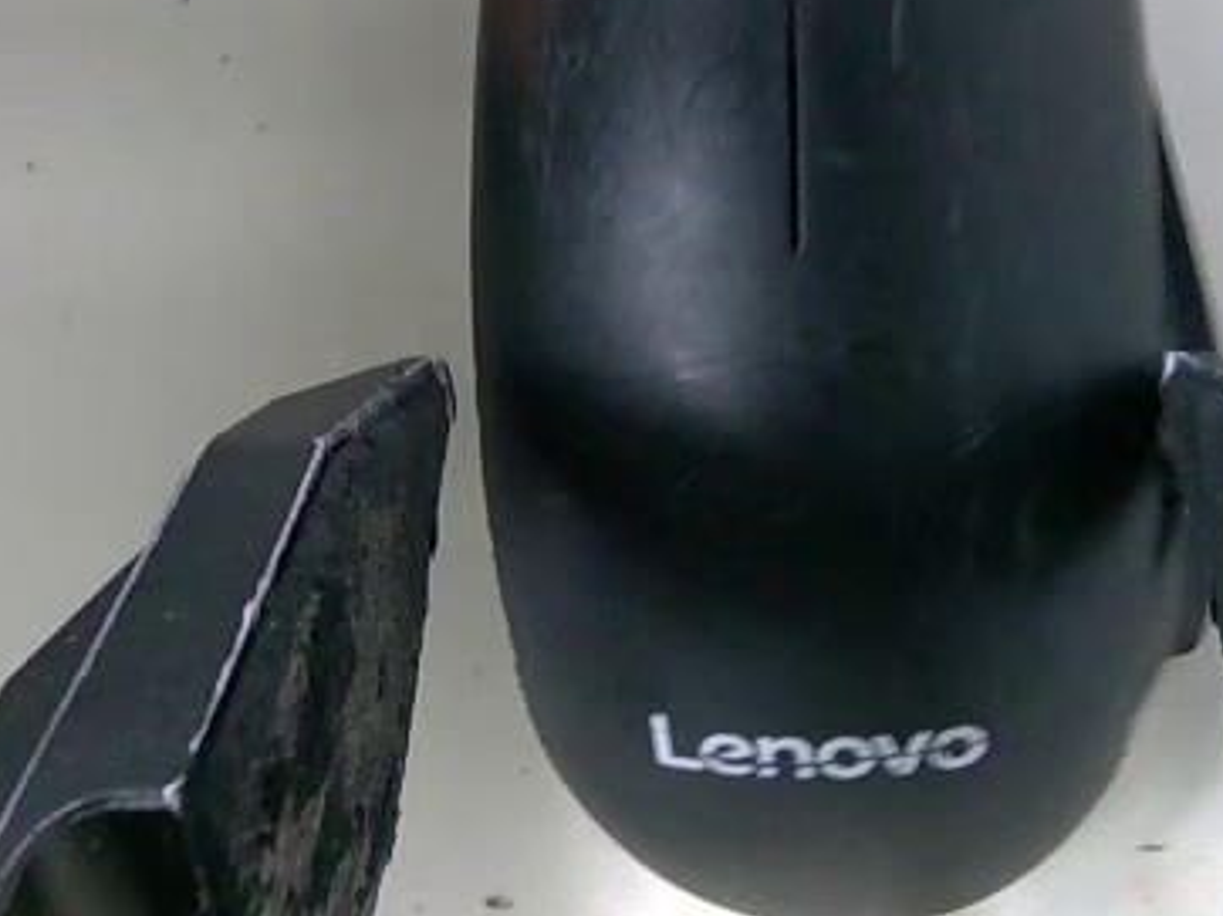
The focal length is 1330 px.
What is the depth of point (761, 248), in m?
0.100
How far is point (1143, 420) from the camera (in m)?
0.107
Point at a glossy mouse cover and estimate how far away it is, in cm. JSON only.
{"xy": [822, 326], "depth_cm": 9.8}
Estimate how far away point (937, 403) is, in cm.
9.8
